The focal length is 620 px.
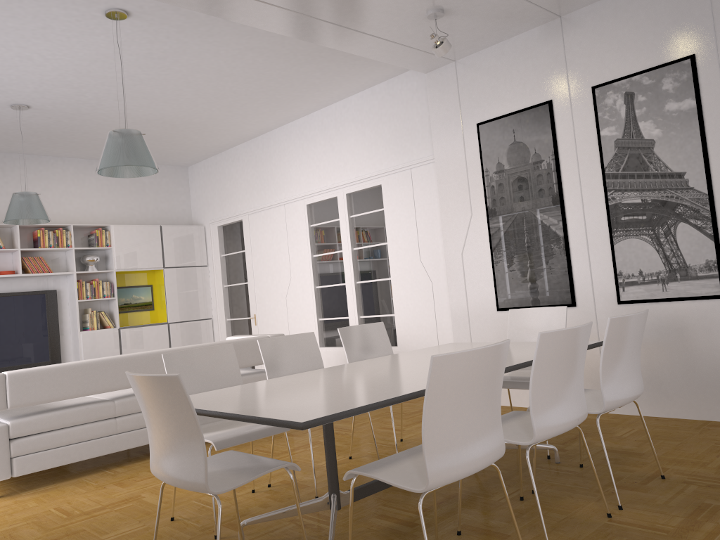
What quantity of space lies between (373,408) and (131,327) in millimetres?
7247

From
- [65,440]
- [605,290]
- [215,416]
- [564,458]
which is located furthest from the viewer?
[605,290]

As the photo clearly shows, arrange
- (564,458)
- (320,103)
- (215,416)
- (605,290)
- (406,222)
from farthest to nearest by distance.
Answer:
(320,103), (406,222), (605,290), (564,458), (215,416)

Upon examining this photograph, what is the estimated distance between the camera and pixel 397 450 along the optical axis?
4.11m

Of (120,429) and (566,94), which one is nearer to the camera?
(120,429)

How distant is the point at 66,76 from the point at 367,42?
9.64 ft

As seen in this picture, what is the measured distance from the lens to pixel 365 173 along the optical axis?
7240 mm

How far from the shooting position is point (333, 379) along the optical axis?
3.31 m

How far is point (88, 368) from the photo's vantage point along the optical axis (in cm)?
474

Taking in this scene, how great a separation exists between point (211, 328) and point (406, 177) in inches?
180

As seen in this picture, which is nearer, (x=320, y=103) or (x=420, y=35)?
(x=420, y=35)

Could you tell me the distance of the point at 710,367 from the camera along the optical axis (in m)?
4.51

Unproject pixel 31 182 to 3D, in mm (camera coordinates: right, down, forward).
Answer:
(-4504, -1021, 8542)

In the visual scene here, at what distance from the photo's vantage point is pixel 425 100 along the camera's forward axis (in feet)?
21.5

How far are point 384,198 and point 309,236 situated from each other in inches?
55.9

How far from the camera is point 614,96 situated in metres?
4.94

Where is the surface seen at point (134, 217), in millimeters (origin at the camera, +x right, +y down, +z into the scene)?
(-3436, -600, 9505)

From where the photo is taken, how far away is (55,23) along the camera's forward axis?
16.1 feet

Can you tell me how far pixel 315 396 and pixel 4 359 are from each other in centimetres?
675

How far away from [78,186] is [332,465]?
24.3 ft

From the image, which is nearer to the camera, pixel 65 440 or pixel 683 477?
pixel 683 477

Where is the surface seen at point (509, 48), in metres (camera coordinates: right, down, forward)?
(1.35, -1.88, 5.64)

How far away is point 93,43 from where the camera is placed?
5311mm
